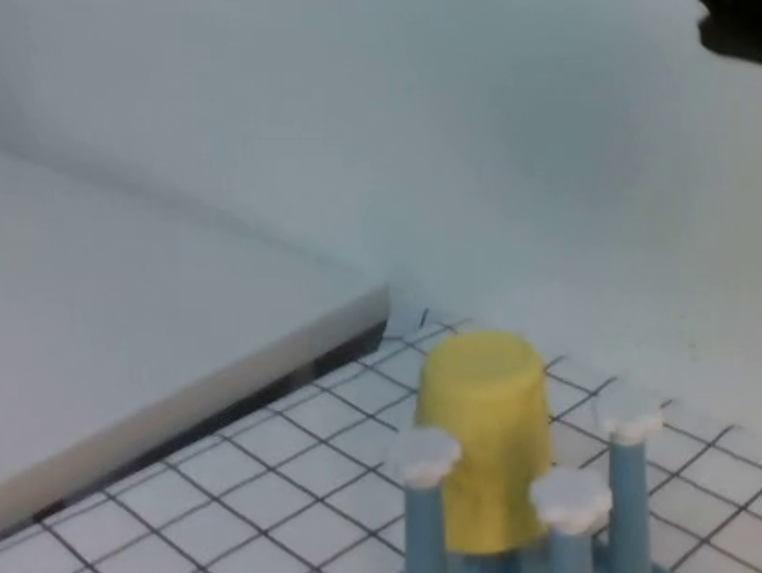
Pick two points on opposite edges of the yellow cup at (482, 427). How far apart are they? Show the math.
Real size ≈ 10.5 cm
Edge pixels: (475, 332), (493, 554)
Size in the image = √((493 − 475)² + (554 − 332)²) = 223 px
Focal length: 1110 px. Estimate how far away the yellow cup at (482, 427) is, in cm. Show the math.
Depth = focal length × real size / size in the image = 1110 × 10.5 / 223 = 52.3 cm
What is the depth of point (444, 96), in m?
0.78
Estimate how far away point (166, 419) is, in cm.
74.4
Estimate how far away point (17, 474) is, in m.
0.67
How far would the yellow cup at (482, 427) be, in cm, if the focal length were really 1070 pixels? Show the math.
Depth = focal length × real size / size in the image = 1070 × 10.5 / 223 = 50.4 cm
